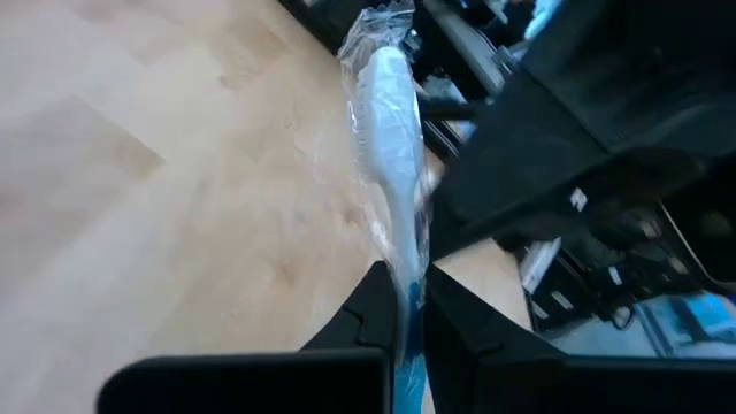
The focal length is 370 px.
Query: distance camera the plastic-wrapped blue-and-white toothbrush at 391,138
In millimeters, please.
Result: 92 millimeters.
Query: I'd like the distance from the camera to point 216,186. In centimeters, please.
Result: 20.7 centimeters.
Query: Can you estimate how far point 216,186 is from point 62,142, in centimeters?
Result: 6.9 centimeters.
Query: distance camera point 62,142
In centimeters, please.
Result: 16.0 centimeters.
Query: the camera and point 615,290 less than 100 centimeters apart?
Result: Yep.
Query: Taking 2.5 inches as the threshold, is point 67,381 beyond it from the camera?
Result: Yep.
